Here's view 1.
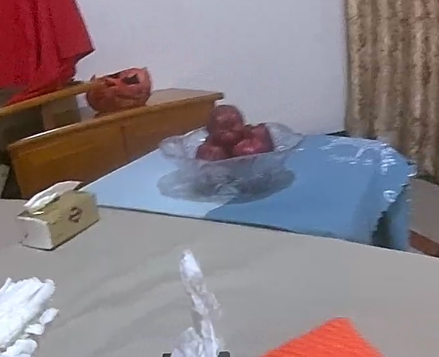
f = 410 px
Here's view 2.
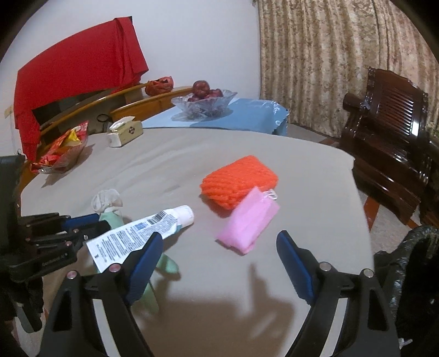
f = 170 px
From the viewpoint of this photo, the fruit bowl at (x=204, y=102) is 0.53 m away.
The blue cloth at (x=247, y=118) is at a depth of 0.58 m.
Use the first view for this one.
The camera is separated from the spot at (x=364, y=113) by 2.48 m.
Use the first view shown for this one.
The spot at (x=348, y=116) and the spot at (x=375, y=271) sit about 2.30 m from each other.
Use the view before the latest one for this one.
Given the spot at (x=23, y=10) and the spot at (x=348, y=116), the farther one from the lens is the spot at (x=348, y=116).
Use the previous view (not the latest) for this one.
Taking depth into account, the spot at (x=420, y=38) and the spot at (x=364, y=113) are 0.65 m apart.
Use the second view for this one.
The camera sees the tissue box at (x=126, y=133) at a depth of 0.50 m.
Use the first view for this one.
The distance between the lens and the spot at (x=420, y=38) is 1.99 m.
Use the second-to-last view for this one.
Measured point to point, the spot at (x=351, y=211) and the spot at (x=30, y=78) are 1.08 m apart.
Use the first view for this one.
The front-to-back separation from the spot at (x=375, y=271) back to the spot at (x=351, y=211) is 0.17 m.
